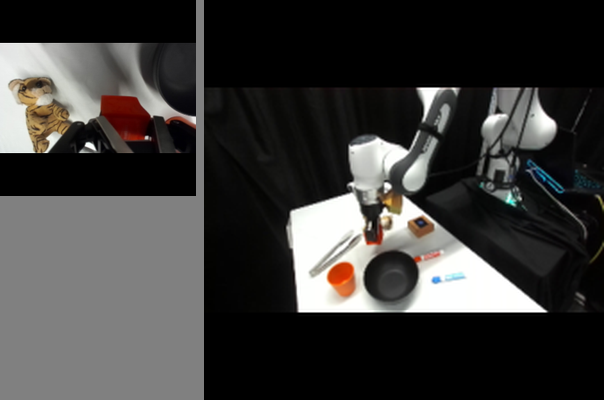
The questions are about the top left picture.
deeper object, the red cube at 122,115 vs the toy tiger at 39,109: the toy tiger
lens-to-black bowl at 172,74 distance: 21.3 centimetres
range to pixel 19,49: 19.9 centimetres
